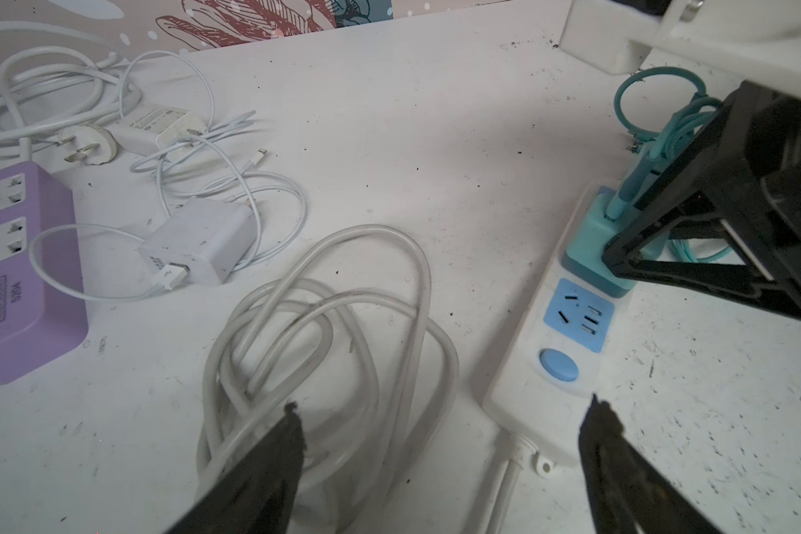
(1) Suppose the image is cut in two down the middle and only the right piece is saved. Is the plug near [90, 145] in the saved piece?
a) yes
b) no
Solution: b
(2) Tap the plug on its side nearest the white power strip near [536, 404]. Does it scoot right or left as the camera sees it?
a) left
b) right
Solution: a
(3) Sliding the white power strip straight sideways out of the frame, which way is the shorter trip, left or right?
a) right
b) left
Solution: a
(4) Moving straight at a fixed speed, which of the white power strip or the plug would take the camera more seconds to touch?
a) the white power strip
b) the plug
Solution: b
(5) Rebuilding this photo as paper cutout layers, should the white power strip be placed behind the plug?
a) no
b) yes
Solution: a
